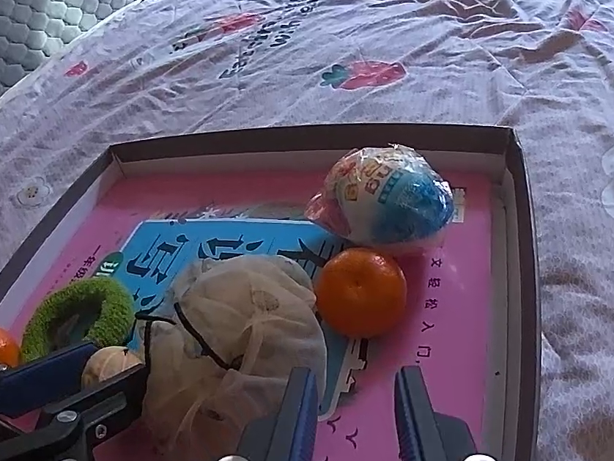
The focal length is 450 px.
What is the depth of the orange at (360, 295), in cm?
18.5
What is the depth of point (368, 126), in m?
0.268
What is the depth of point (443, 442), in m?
0.086
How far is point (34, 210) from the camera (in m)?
0.315
